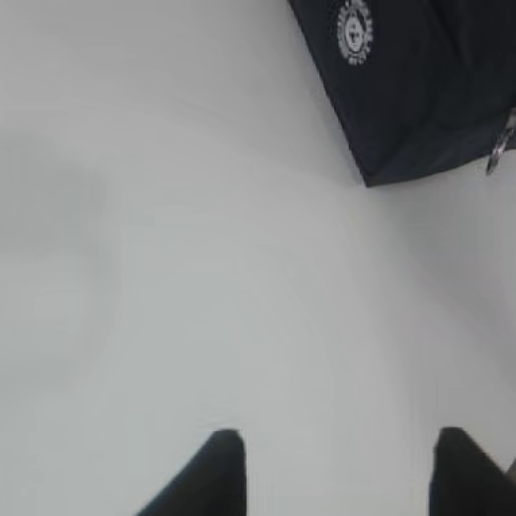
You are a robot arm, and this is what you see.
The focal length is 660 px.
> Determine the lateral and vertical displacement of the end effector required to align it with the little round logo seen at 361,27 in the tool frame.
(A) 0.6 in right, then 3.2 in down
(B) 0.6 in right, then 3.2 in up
B
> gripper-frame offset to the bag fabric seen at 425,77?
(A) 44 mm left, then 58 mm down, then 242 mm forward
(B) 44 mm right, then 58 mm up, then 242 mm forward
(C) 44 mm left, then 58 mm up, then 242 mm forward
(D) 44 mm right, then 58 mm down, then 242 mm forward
B
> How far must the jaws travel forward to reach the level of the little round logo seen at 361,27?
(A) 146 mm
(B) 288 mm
B
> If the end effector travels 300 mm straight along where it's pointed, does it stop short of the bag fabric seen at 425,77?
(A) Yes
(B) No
B
